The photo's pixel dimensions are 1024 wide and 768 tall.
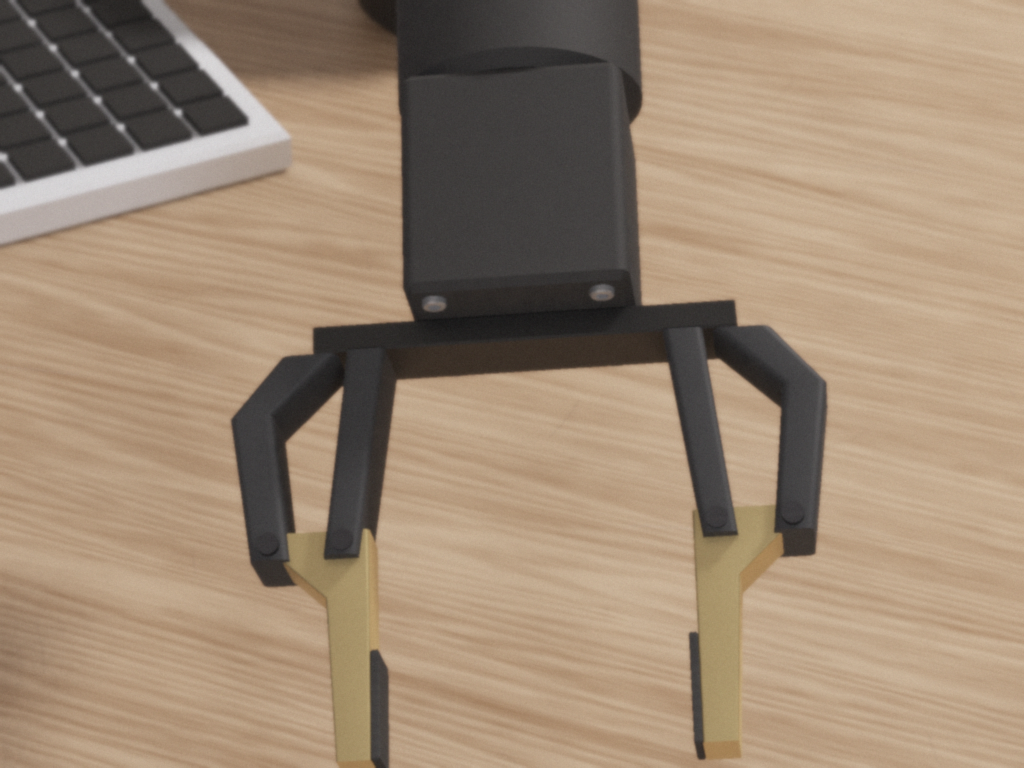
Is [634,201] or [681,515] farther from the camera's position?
[681,515]

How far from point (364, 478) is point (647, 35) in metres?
0.433

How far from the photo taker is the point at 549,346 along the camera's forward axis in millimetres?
631

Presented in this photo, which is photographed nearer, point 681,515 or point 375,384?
point 375,384

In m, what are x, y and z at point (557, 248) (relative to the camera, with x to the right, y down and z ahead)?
(0.009, -0.027, 0.618)

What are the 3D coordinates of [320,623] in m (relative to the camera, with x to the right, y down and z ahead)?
(-0.048, 0.060, 0.773)

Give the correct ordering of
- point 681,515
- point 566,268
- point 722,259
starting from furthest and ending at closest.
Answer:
point 722,259 → point 681,515 → point 566,268

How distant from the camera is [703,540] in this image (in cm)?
60.9

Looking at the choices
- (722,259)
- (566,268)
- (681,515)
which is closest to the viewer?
(566,268)

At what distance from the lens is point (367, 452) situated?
0.621 meters

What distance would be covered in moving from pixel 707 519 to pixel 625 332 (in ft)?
0.145

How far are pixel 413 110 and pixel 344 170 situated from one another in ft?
1.056

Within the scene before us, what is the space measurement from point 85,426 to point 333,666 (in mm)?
251

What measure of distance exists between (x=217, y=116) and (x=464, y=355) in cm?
33.1

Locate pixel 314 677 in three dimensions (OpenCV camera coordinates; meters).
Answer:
(-0.048, 0.072, 0.756)

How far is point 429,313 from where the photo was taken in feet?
2.063

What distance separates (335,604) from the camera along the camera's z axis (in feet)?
2.011

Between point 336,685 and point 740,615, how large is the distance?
0.081 m

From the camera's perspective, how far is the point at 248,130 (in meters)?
0.945

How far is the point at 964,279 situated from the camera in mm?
903

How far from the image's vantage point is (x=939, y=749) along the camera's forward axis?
73.4 centimetres

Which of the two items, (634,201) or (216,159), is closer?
(634,201)

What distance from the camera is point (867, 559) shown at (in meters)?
0.794
